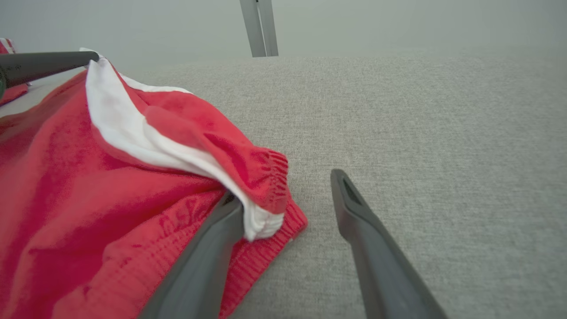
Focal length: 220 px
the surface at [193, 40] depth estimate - 59.4 cm
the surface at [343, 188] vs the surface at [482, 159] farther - the surface at [482, 159]
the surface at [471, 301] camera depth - 8.6 cm
